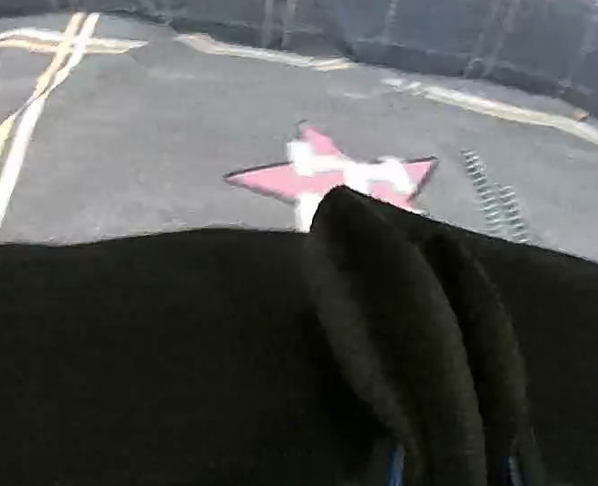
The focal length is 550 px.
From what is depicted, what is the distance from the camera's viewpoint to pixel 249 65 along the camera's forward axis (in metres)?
0.316

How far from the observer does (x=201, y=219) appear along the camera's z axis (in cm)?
21.4

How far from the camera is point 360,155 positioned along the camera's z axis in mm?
265

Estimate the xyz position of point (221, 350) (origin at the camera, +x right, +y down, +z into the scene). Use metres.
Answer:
(-0.022, 0.029, 0.151)

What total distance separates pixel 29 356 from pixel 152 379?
0.122 feet

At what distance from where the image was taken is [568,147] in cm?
34.0

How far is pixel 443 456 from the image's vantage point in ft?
0.349

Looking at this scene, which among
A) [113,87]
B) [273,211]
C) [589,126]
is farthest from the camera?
[589,126]

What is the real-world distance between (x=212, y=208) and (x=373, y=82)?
0.161 meters

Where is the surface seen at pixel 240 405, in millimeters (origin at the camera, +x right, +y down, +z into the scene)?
(-16, 42, 141)

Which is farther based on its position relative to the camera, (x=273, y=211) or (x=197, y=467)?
(x=273, y=211)

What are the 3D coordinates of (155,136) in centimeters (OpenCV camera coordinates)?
(-6.7, -4.9, 24.5)

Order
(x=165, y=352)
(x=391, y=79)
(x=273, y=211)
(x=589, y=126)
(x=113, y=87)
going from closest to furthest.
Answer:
(x=165, y=352)
(x=273, y=211)
(x=113, y=87)
(x=391, y=79)
(x=589, y=126)

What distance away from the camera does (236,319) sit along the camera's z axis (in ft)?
0.520

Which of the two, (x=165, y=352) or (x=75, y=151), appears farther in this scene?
(x=75, y=151)

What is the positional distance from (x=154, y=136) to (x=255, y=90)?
2.82 inches

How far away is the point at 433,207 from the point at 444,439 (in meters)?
0.154

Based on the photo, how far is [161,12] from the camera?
1.124 ft

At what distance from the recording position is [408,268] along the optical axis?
13.1 cm

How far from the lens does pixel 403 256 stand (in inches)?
5.21

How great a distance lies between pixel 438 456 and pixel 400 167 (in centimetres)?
17.9

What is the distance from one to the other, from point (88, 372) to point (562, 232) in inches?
9.07

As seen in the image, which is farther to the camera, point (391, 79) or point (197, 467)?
point (391, 79)
